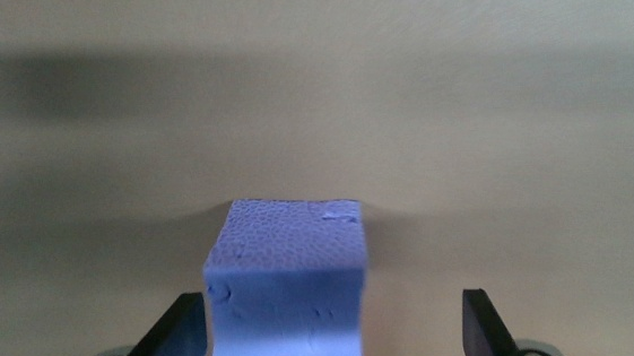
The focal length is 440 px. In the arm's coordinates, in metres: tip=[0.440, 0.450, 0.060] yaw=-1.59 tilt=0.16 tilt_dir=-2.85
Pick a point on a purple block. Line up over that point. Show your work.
Purple block: pixel (288, 311)
Where the gripper would land: (335, 296)
Gap right in the image: about -0.017 m
Gap up in the image: about 0.003 m
Image right, in the arm's axes = (cos(yaw), sin(yaw)) = (cos(-1.59), sin(-1.59)) = (-0.019, -1.000)
Image up, in the arm's axes = (-sin(yaw), cos(yaw)) = (1.000, -0.019)
Move = gap right * image right + gap up * image up = -0.017 * (-0.019, -1.000) + 0.003 * (1.000, -0.019) = (0.003, 0.017) m
Target = tip + move = (0.440, 0.450) + (0.003, 0.017) = (0.443, 0.467) m
Distance to move = sqrt(0.003^2 + 0.017^2) = 0.017 m
Lined up before moving (within 0.02 m)? 0.017 < 0.02, so yes
